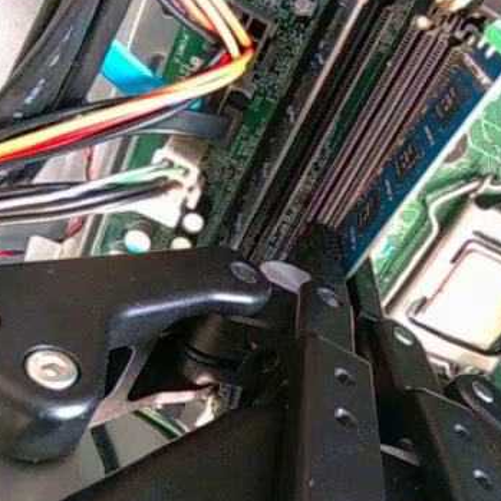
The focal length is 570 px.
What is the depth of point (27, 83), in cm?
10.3
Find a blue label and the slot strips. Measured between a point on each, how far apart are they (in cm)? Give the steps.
Blue label: pixel (441, 127), depth ≈ 13.8 cm
Slot strips: pixel (381, 118), depth ≈ 15.5 cm
Offset across the image ≈ 1.4 cm
Depth offset = 15.5 − 13.8 = 1.7 cm
Total distance = √(offset across the image² + depth offset²) = √(1.4² + 1.7²) = 2.2 cm
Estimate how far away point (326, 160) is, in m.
0.165
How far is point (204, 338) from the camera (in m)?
0.112
